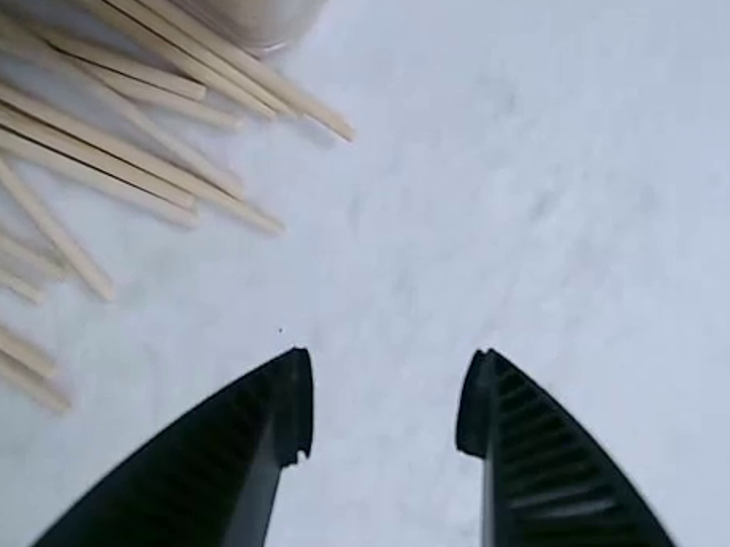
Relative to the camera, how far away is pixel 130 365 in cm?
24.2

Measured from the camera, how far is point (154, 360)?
0.244 m

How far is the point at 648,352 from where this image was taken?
0.278m

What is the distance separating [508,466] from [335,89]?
17.2 centimetres

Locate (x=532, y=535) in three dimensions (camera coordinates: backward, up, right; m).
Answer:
(-0.089, -0.032, 0.020)

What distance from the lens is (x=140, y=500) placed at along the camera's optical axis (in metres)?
0.093

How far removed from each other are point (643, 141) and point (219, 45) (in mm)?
155

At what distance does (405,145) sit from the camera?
25.3cm

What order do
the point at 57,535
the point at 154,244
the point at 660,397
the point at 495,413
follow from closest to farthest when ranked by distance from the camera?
the point at 57,535
the point at 495,413
the point at 154,244
the point at 660,397

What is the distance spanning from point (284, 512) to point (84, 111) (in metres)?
0.154

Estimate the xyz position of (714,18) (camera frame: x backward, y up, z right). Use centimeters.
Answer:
(-27.0, 9.3, 12.8)

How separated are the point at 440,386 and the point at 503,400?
145 mm

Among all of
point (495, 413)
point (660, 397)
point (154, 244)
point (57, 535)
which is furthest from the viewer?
point (660, 397)

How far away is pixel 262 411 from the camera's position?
0.118m

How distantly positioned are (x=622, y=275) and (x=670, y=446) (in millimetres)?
71

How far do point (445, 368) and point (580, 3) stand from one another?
138mm

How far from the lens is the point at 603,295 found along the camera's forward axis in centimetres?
27.2

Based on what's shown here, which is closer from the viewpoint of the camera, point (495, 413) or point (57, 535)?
point (57, 535)

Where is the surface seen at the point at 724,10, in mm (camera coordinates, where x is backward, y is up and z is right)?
(-271, 97, 131)

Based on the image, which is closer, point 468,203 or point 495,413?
point 495,413

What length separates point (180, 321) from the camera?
0.244m

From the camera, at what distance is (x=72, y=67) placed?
226 millimetres

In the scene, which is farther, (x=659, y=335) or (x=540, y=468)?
(x=659, y=335)
